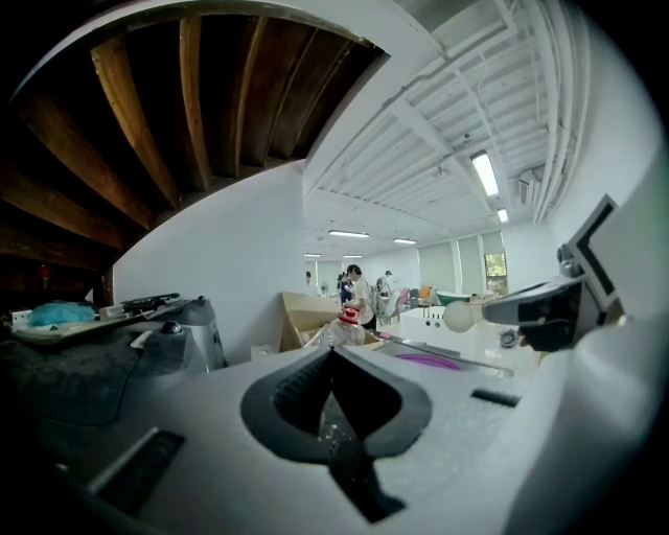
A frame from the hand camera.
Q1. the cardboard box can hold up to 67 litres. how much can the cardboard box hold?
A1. 67 litres

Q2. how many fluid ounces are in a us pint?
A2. there are 16 us fluid ounces in a us pint.

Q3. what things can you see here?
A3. there's a dark gripper, a cardboard box, a person with dark hair, something blue on a cluttered surface, a flat purple item, ceiling lights and wooden beams.

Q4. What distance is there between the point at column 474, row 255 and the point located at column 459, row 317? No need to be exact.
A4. 6.0 metres

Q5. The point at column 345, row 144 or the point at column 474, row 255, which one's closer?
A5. The point at column 345, row 144

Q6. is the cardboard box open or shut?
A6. it's open

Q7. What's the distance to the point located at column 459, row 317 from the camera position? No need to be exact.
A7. 0.2 metres

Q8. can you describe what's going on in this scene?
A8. a fisheye wrist camera looks out over a white surface in a bright, white-walled workspace, with a dark gripper in front. a person in a light top stands further back near a cardboard box, and there are strip lights on the ceiling and windows at the far end. dark wooden beams show at the upper left.

